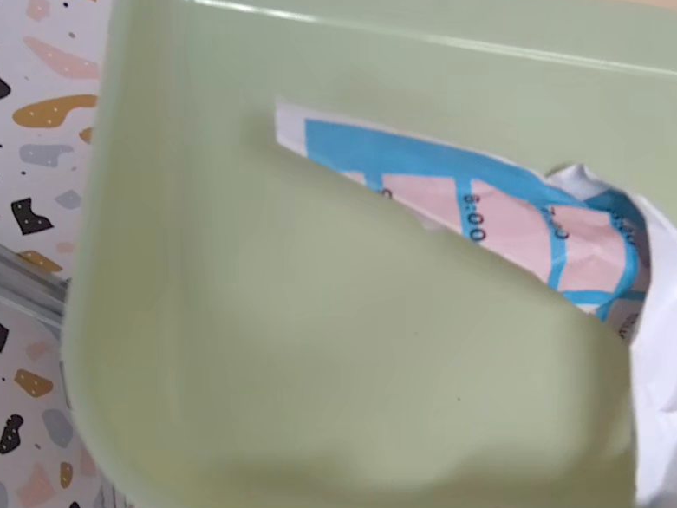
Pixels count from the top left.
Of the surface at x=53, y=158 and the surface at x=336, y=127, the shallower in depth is the surface at x=336, y=127.
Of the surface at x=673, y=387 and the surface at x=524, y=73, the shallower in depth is the surface at x=673, y=387.
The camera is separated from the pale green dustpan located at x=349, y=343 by 11 cm.
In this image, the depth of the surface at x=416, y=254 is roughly 12 cm.
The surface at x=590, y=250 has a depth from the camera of 11 cm.
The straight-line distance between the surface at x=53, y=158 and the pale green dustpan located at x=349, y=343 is 54 cm.
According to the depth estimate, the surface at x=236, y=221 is 13 cm from the camera.
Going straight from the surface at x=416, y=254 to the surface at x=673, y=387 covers 6 cm.
